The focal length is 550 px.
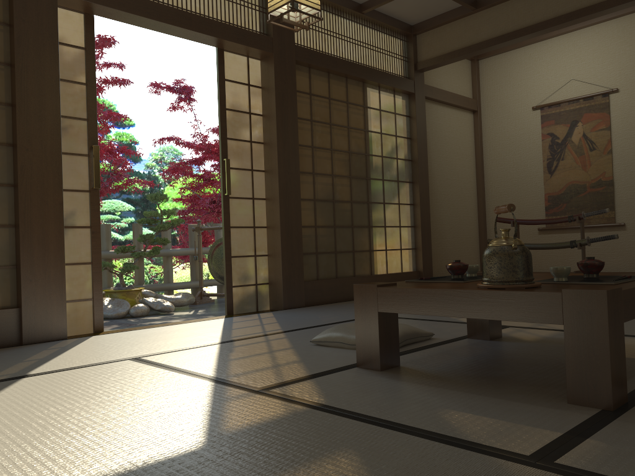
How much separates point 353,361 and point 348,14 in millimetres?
4244

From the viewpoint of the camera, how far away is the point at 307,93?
5152 millimetres

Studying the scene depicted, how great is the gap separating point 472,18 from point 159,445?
553cm

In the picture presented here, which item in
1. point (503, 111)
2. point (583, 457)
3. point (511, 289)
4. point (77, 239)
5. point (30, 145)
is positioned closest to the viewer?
point (583, 457)

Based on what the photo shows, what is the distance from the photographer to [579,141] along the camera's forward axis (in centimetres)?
626

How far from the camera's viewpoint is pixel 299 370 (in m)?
2.29

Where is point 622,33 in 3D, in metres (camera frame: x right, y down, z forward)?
(3.30, -2.21, 5.94)

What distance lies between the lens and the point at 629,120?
5.90 meters

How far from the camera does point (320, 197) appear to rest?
205 inches

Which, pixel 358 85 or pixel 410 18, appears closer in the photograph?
pixel 358 85

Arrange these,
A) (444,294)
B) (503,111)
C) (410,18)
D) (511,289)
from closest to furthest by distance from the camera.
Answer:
(511,289) < (444,294) < (410,18) < (503,111)

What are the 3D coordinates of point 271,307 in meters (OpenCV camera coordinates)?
(-0.40, 0.61, 4.83)

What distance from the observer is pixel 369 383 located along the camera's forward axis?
202cm

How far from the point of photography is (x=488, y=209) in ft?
23.3

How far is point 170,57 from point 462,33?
6.89 metres

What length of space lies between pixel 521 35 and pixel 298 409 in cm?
481

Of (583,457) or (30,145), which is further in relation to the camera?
(30,145)

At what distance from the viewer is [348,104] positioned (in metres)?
5.53

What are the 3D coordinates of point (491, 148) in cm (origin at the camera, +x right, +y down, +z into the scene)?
(224, -115, 707)

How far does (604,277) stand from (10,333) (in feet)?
10.5

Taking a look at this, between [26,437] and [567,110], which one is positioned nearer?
[26,437]

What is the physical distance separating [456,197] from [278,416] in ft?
18.2

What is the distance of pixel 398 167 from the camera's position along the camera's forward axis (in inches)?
239
